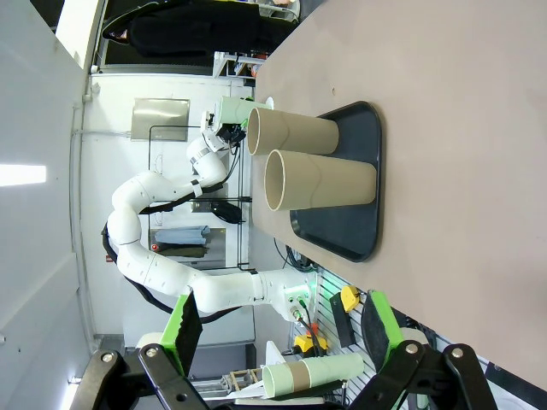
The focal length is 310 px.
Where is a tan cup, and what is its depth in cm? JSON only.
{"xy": [301, 181], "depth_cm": 39.8}
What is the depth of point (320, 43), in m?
0.611
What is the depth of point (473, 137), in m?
0.286
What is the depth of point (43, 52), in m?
2.128
